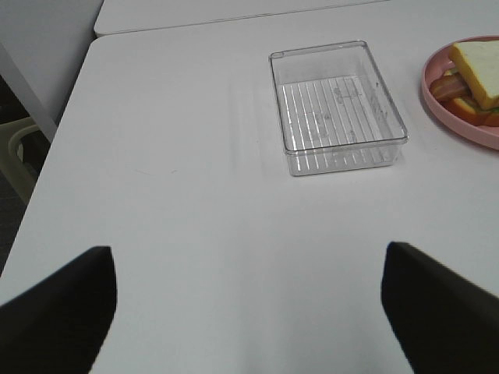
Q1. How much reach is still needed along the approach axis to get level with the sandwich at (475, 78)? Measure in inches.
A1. 14.1

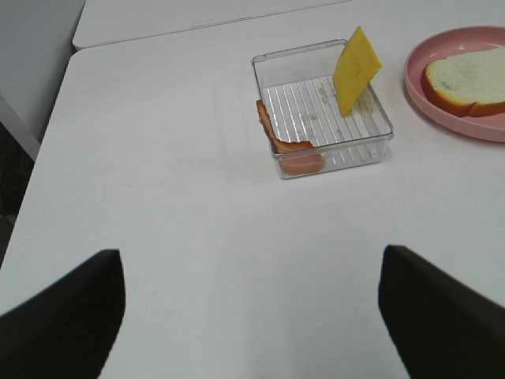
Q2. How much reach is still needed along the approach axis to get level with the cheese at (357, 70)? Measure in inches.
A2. 15.5

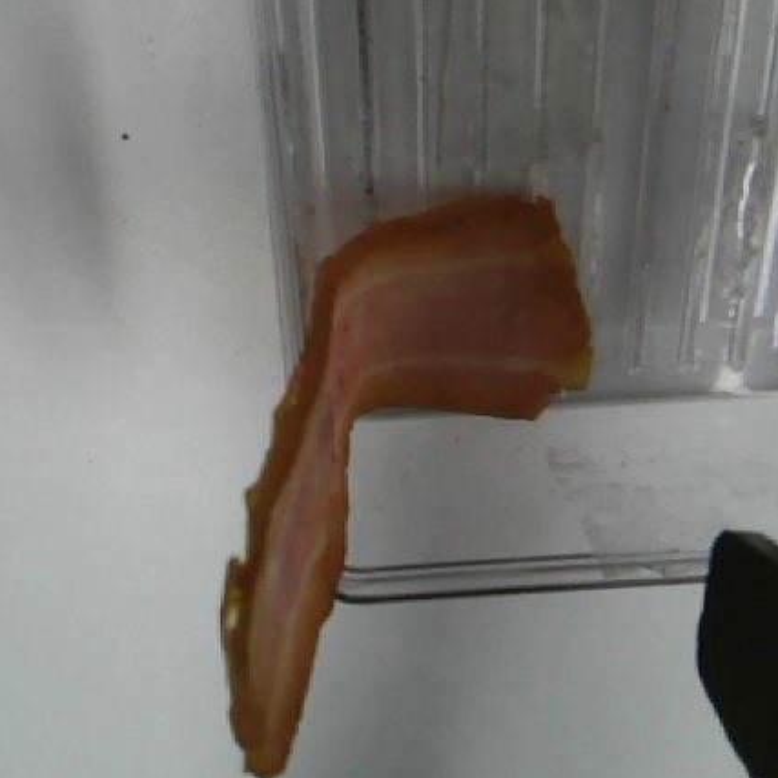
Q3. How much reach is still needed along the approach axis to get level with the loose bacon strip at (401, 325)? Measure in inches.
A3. 2.7

